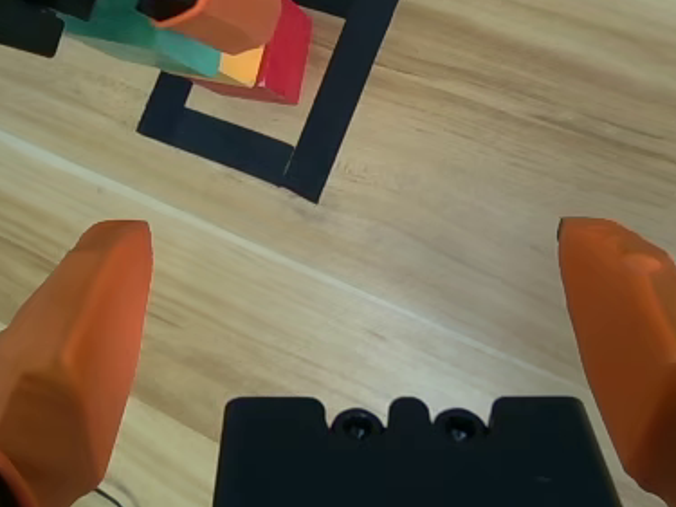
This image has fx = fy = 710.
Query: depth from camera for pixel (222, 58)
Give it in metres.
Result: Approximately 0.252 metres.
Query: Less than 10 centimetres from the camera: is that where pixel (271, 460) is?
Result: Yes.
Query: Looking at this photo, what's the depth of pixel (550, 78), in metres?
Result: I'd estimate 0.289 metres.
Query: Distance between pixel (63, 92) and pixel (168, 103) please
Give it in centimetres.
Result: roughly 6.2 centimetres
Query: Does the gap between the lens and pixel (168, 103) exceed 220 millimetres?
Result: Yes.
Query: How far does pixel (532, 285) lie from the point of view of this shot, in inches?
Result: Roughly 11.5 inches from the viewpoint.
